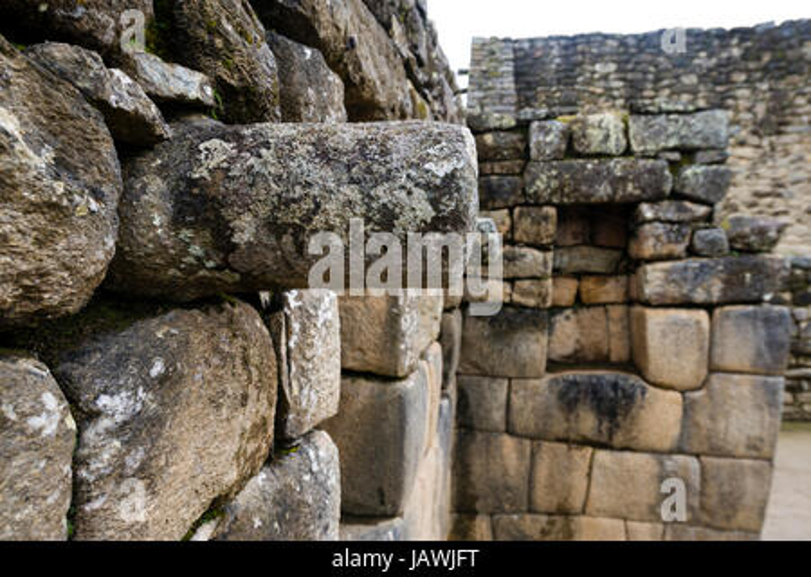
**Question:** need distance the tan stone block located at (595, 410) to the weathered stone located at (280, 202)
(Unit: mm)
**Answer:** approx. 2067 millimetres

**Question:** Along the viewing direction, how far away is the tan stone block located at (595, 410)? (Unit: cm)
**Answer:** approx. 248.4 centimetres

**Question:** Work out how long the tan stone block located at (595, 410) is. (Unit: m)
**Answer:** approx. 0.737 metres

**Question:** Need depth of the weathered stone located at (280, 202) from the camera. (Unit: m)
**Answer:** approx. 0.781 metres

